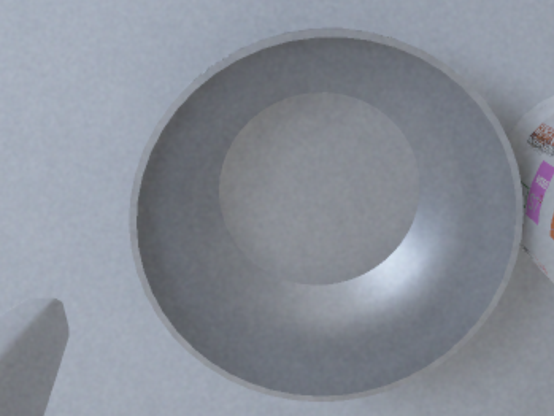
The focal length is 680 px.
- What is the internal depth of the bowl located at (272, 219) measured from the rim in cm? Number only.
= 3.7
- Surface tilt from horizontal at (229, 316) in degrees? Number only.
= 58
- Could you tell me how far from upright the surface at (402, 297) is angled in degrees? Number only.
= 44
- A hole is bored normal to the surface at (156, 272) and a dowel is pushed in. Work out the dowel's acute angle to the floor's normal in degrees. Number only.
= 84
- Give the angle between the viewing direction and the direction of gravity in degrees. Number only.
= 18
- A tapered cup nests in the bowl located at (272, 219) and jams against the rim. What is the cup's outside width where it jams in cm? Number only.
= 10.6
